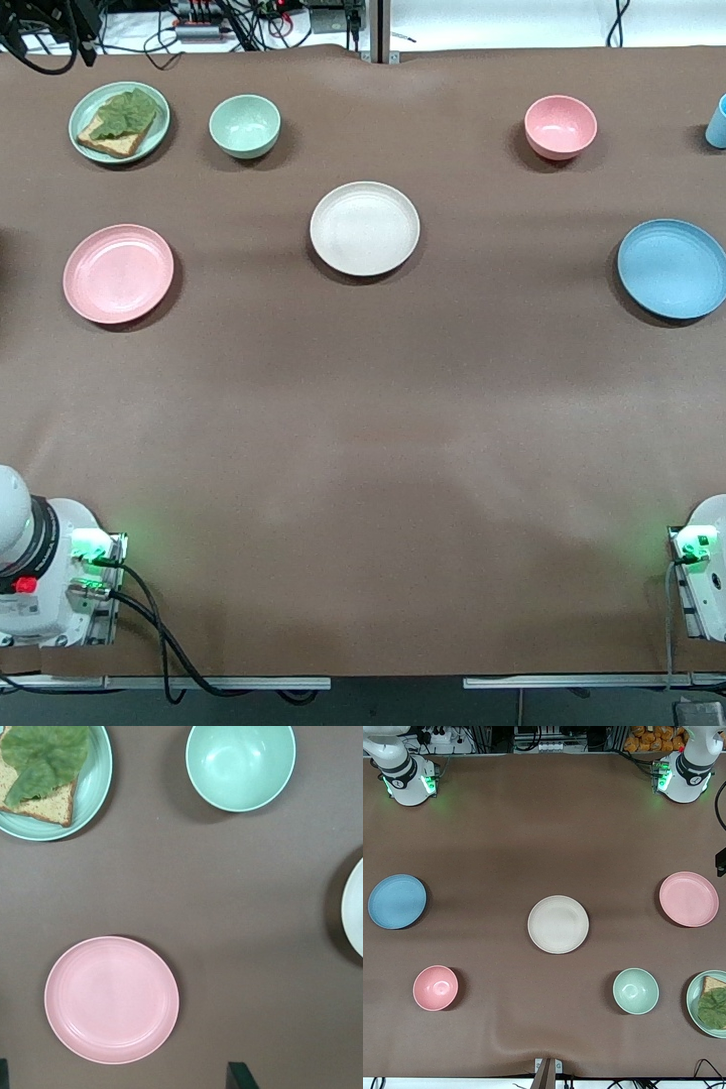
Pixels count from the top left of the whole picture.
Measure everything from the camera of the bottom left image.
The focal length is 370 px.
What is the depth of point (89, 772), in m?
0.50
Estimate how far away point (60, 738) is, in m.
0.47
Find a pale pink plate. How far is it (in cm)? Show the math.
Location: (111, 999)
Endpoints: (43, 999), (179, 999)
Apparent size = 179 - 43 = 136 px
True size: about 20.0 cm
Distance from the camera = focal length * true size / apparent size = 370 * 20.0 / 136 = 54.4 cm
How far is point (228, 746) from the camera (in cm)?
48.8
